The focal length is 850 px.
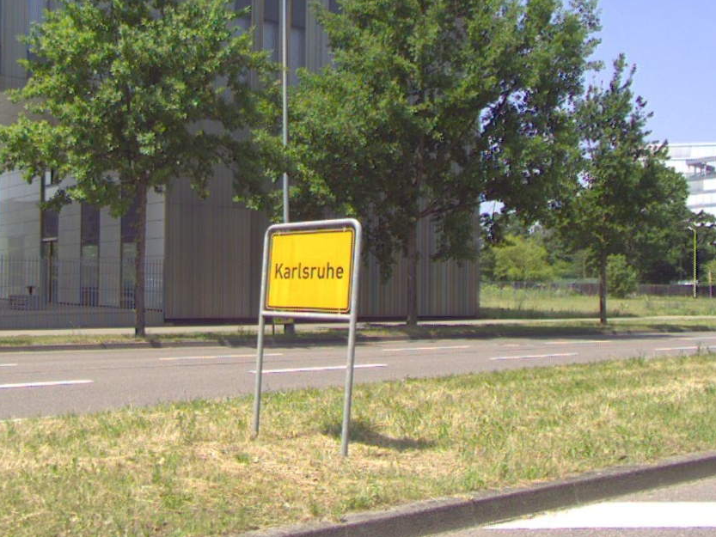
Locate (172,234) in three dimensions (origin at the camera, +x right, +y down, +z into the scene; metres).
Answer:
(-6.52, -1.13, 29.23)

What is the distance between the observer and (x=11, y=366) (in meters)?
12.5

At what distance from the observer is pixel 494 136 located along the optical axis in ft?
86.8

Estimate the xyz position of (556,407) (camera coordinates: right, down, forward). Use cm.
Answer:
(191, 133, 900)

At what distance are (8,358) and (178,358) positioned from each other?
300 centimetres

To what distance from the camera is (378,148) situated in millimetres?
26296

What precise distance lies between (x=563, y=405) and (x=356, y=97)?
16.5m

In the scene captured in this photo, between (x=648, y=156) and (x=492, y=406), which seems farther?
(x=648, y=156)

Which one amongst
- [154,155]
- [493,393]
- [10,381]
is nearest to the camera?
[493,393]

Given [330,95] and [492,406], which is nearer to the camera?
[492,406]

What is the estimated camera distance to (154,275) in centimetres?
2920

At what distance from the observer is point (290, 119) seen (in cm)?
2596

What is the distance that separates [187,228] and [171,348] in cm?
1302

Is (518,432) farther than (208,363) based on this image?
No

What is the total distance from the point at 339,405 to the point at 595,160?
1072 inches

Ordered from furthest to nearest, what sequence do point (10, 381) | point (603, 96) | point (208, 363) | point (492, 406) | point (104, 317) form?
point (603, 96)
point (104, 317)
point (208, 363)
point (10, 381)
point (492, 406)

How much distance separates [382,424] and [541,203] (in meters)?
29.2

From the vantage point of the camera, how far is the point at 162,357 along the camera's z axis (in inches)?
589

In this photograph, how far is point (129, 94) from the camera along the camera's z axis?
21910 mm

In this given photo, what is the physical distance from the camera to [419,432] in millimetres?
7139

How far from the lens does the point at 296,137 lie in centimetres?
2706

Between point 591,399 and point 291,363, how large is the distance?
6122 millimetres

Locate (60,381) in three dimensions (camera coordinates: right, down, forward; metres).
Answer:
(-4.01, 1.50, 10.98)
